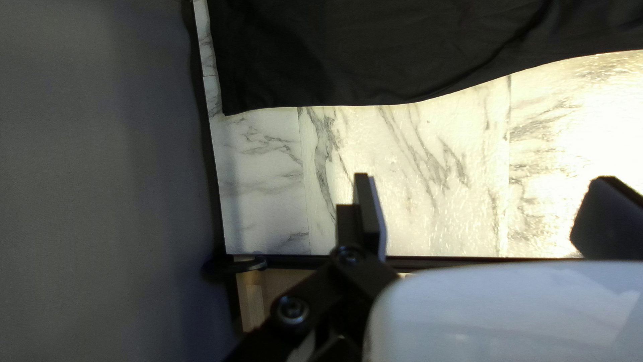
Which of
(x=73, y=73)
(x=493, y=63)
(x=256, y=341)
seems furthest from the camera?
(x=493, y=63)

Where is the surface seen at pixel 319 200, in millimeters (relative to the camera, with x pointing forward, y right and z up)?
(593, -5, -17)

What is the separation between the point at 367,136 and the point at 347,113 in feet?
0.155

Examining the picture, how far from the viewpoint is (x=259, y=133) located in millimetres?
592

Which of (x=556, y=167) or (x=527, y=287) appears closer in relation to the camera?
(x=527, y=287)

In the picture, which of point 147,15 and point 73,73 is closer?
point 73,73

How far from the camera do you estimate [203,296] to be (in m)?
0.638

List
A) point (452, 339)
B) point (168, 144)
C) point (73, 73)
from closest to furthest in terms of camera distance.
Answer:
point (452, 339), point (73, 73), point (168, 144)

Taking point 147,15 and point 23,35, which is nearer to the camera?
point 23,35

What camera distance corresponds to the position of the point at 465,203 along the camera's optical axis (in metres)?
0.542

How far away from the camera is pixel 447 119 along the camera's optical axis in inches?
20.59

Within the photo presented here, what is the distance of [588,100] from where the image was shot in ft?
1.567

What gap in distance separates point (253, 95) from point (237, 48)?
0.075 meters

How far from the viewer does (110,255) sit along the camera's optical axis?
45.0 centimetres

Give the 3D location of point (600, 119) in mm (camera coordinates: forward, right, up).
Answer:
(479, 367, 93)

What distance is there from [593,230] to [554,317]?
0.094 m

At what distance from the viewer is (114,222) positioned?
45.6cm

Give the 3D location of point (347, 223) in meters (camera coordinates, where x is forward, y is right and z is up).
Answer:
(0.123, 0.008, -0.011)

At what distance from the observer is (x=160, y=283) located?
536mm

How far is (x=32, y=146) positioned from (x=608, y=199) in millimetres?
461

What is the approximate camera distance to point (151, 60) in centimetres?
52.0

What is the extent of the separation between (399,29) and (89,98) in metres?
0.408

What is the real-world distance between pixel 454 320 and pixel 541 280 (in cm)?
2.2
